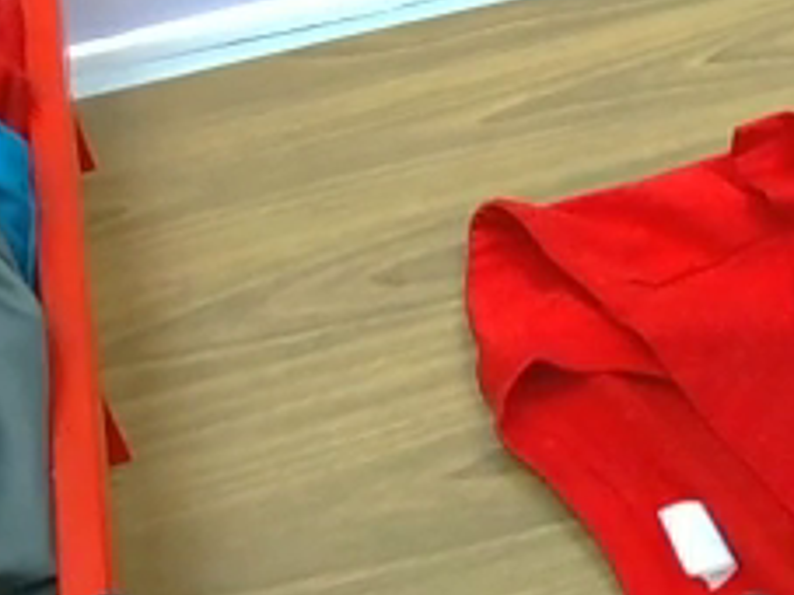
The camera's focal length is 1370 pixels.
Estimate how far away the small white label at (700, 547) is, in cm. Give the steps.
Physical size ≈ 2.9 cm
Opposite edges: (679, 505), (719, 586)
Size in the image = √((719 - 679)² + (586 - 505)²) = 90 px
Distance = focal length × physical size / size in the image = 1370 × 2.9 / 90 = 44.1 cm
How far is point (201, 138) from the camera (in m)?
0.566
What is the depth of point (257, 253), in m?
0.528
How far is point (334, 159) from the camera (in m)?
0.554
